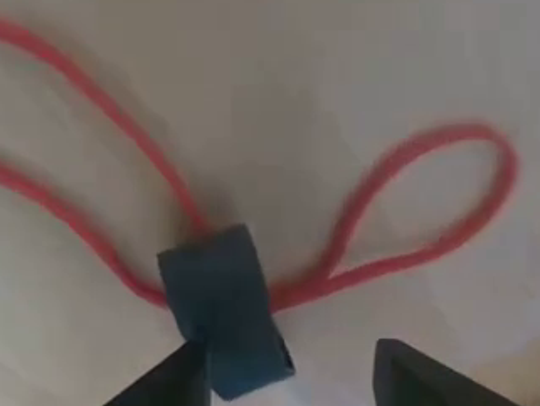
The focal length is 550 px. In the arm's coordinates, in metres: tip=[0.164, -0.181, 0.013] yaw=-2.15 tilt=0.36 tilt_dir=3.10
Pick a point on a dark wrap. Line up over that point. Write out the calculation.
Dark wrap: at (227, 315)
Where the gripper would land: (275, 354)
Gap right in the picture: about -0.009 m
Gap up in the picture: about 0.010 m
Picture right, in the arm's axes = (cos(yaw), sin(yaw)) = (cos(-2.15), sin(-2.15)) = (-0.547, -0.837)
Picture up, in the arm's axes = (-sin(yaw), cos(yaw)) = (0.837, -0.547)
Move = gap right * picture right + gap up * picture up = -0.009 * (-0.547, -0.837) + 0.010 * (0.837, -0.547) = (0.013, 0.002) m
New position = tip + move = (0.164, -0.181) + (0.013, 0.002) = (0.177, -0.179) m
Length of the move = sqrt(0.013^2 + 0.002^2) = 0.013 m
Lined up before the move (within 0.02 m)? 0.013 < 0.02, so yes
